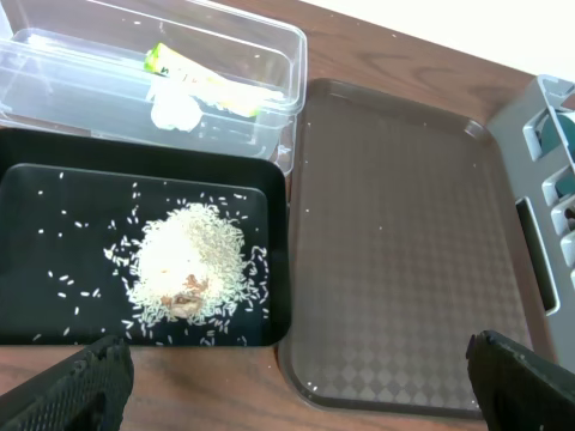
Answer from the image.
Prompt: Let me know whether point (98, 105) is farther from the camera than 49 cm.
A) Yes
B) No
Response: B

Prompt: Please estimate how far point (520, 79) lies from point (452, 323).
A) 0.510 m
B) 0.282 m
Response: A

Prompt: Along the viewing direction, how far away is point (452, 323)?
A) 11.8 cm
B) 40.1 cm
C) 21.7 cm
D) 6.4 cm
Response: B

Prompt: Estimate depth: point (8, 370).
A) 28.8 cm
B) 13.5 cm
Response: A

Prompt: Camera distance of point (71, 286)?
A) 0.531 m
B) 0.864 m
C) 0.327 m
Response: C

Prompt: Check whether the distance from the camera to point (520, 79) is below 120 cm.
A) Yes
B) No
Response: A

